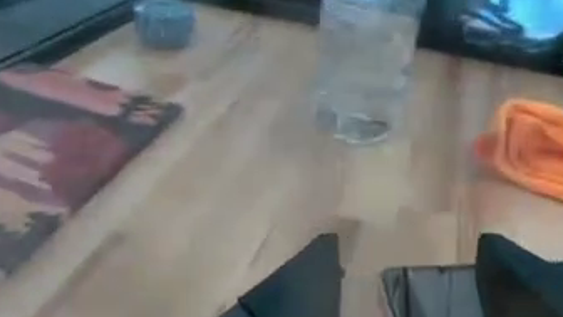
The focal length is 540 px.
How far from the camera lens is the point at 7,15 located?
2825mm

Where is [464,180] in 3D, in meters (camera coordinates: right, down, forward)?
(0.154, 0.018, 0.436)

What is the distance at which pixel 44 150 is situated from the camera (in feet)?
1.447

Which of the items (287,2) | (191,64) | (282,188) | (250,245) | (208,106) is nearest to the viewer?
(250,245)

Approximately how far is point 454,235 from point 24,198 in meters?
0.296

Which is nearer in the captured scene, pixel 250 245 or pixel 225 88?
pixel 250 245

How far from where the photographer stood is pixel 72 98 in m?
0.509

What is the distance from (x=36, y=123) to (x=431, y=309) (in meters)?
0.347

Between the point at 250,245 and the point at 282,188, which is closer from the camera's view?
the point at 250,245

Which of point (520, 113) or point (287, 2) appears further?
point (287, 2)

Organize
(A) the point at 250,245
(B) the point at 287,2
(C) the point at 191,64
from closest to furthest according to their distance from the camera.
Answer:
(A) the point at 250,245, (C) the point at 191,64, (B) the point at 287,2

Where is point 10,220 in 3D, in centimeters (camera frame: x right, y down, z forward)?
(-16.9, 4.0, 37.1)

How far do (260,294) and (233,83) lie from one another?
0.512m

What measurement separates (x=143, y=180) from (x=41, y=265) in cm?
10.0

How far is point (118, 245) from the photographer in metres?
0.360

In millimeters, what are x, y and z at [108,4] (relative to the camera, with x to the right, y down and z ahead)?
(-205, -186, 697)

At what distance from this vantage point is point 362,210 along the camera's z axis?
0.398 metres

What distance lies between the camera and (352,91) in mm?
463

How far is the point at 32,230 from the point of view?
366 mm

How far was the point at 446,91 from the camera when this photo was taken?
594 mm

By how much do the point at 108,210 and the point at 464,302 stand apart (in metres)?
0.246

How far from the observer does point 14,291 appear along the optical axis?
32.7 cm

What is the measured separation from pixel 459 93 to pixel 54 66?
42.8 cm
